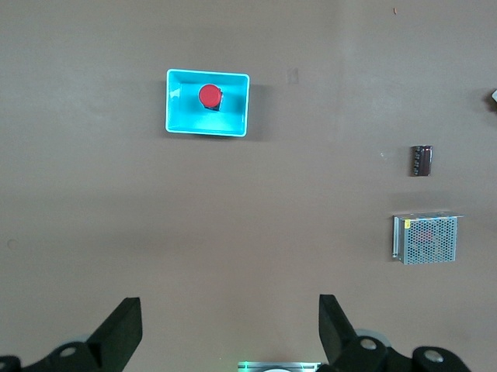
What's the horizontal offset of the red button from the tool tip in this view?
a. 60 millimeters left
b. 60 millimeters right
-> a
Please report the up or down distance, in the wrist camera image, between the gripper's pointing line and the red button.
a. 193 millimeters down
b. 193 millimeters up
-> b
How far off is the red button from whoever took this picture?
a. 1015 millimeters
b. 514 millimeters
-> b
